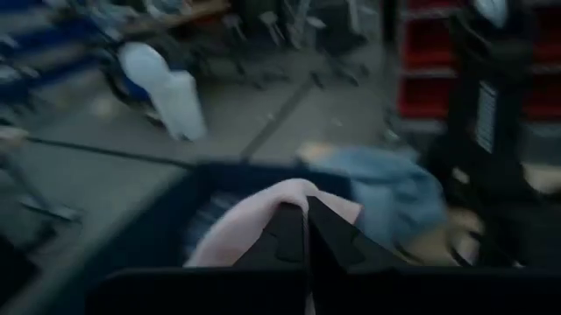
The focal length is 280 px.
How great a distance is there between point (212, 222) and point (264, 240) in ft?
1.265

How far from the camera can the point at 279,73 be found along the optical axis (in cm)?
377.8

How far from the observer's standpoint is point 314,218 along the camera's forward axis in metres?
0.085

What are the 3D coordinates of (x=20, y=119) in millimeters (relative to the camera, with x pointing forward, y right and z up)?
(3708, -3459, 541)

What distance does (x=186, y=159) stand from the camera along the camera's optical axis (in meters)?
2.555

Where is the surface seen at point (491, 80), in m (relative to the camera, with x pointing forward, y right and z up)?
(0.372, 0.277, 0.105)

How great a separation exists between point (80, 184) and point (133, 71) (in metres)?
1.127

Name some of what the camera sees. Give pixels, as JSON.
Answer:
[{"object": "pale pink garment", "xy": [262, 218]}]

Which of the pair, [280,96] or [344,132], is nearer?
[344,132]

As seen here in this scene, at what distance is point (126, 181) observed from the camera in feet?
7.982

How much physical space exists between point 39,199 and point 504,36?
286.0 cm

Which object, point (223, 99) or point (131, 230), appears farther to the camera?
point (223, 99)

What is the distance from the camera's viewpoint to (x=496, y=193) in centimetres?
39.3

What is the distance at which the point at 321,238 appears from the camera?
78 mm

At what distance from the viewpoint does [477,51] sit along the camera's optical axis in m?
0.388

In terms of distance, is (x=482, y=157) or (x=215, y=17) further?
(x=215, y=17)

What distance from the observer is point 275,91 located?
347.6 centimetres

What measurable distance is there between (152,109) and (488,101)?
340.9cm
